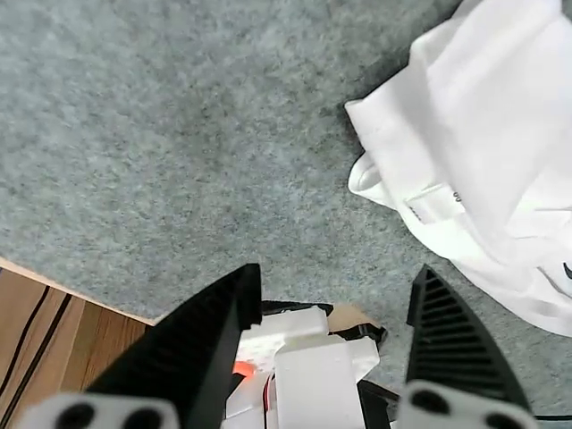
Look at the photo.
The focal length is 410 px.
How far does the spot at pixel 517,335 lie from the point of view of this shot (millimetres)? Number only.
284
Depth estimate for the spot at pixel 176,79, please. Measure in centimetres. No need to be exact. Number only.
13
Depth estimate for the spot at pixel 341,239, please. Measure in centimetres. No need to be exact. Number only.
19
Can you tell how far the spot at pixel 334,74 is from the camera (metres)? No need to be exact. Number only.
0.13
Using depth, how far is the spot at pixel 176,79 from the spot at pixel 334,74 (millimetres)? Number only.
52
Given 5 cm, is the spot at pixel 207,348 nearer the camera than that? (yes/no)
No.
